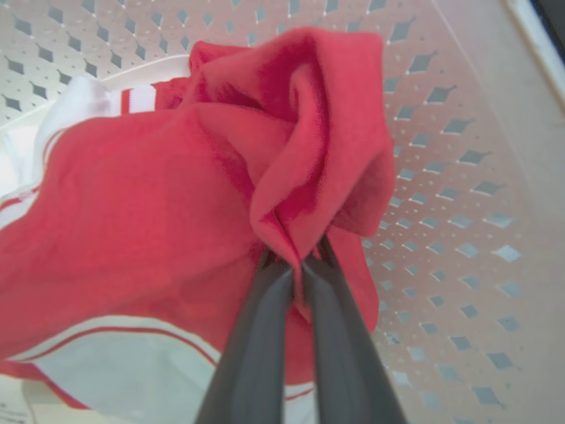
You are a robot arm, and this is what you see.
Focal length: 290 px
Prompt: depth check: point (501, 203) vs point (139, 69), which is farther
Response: point (139, 69)

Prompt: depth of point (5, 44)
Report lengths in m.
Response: 0.112

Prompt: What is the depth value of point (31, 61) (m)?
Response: 0.125

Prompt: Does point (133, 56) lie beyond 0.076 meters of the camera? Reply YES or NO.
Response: YES

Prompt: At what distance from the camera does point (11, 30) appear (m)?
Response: 0.109

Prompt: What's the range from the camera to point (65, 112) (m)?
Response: 0.139

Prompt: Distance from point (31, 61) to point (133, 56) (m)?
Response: 0.042

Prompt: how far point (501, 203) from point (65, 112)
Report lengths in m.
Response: 0.188

